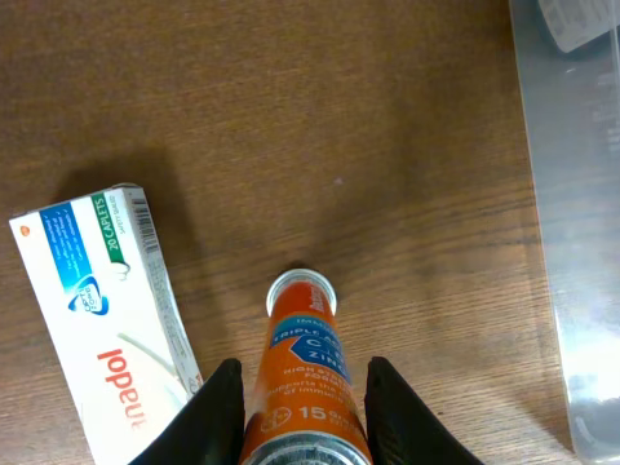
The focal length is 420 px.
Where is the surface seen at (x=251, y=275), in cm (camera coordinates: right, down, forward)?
(-3.0, 2.2, 21.3)

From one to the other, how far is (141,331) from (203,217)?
6.1 cm

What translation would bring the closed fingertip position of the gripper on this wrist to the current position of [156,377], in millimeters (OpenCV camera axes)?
(-66, 30, 88)

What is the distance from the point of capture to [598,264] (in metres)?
0.22

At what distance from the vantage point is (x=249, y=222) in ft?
0.69

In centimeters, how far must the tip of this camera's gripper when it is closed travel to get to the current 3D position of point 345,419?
1.8

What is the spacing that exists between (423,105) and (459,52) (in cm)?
3.2

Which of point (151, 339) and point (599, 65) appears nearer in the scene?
point (151, 339)

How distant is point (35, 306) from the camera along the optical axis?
20.8cm

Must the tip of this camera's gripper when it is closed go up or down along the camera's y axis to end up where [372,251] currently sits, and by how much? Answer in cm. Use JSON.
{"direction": "up", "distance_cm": 2.4}

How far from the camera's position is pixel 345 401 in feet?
0.28

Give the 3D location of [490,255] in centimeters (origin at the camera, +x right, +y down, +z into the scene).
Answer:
(9.4, 1.2, 21.9)

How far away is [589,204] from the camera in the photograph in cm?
21.9

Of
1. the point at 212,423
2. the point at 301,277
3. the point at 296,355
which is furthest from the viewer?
the point at 301,277

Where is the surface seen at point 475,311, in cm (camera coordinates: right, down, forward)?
(8.7, 4.2, 22.0)

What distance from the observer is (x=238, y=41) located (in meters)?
0.20

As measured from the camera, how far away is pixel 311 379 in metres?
0.09

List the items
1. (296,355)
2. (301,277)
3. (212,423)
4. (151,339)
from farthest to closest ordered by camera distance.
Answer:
(301,277)
(151,339)
(296,355)
(212,423)

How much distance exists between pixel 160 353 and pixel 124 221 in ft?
0.20

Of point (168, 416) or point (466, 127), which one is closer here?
point (168, 416)

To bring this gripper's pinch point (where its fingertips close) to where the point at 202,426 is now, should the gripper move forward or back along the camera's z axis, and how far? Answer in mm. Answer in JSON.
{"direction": "back", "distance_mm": 32}

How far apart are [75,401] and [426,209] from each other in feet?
0.62

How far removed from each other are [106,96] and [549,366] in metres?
0.27

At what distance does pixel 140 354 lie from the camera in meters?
0.18

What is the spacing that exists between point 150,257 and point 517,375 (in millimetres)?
198

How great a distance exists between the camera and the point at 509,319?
0.22 metres

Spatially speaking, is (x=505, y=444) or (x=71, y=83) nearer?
(x=71, y=83)
